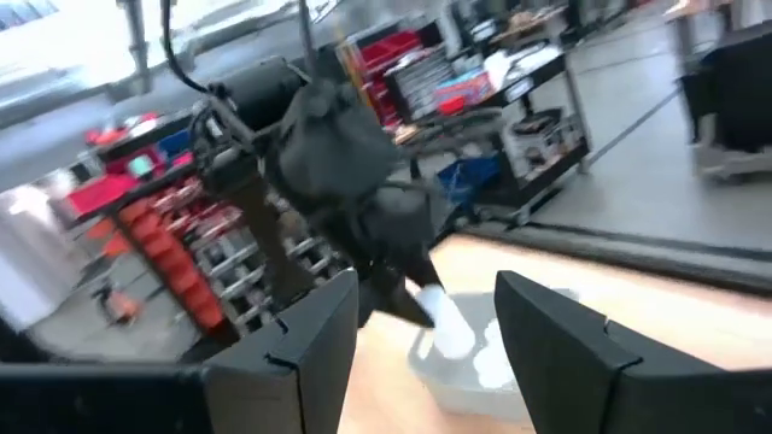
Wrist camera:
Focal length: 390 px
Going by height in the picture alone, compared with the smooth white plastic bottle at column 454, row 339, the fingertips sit higher.
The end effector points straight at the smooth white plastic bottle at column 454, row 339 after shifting 0.067 m to the right and 0.238 m down.
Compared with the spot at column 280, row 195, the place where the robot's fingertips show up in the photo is lower.
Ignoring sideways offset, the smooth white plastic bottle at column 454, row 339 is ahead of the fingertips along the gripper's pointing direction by 0.284 m.
